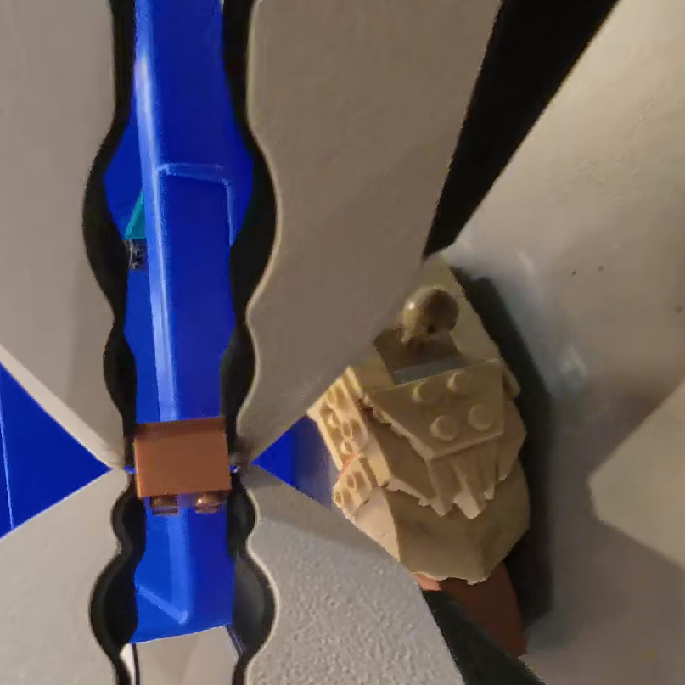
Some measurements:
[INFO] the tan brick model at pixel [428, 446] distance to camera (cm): 13.8
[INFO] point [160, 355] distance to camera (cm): 21.3
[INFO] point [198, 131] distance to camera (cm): 22.1
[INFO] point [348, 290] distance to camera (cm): 10.4
